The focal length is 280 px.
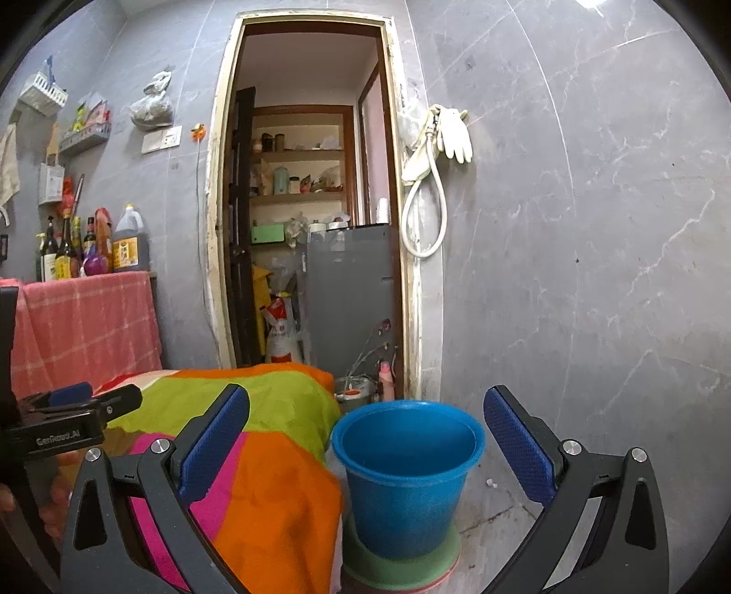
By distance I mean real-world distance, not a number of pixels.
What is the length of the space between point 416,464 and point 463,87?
1.14 m

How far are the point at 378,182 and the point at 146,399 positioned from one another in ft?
5.88

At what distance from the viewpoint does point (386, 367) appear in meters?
1.29

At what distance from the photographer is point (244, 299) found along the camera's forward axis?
1654 millimetres

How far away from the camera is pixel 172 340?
0.84 meters

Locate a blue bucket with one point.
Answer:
(407, 475)

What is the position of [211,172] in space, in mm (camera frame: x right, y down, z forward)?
(-535, -464, 809)

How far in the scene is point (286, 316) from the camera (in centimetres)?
184.1

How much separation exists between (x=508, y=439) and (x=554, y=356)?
0.61m

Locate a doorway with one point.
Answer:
(315,229)

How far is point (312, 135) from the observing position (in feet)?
6.87

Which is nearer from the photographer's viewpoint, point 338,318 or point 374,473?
point 374,473

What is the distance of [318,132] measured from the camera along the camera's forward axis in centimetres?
210.5

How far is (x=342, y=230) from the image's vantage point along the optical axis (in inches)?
52.27

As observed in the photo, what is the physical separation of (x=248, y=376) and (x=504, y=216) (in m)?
0.75

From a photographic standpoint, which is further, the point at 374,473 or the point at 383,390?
the point at 383,390

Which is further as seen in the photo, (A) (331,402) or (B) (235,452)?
(A) (331,402)

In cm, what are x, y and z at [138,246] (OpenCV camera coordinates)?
(-74.9, -19.2, 70.0)

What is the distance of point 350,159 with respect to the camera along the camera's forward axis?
2.08 m
